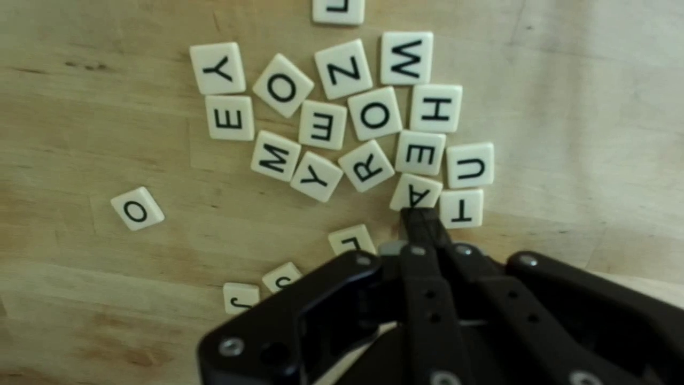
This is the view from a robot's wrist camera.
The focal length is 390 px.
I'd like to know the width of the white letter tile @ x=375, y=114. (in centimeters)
2 cm
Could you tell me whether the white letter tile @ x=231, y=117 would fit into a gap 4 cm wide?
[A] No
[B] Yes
B
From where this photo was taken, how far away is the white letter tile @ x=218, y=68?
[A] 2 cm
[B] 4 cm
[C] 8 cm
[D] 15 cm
D
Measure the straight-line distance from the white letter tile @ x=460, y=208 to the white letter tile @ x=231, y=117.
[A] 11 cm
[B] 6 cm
A
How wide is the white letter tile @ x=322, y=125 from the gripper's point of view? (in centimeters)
2 cm
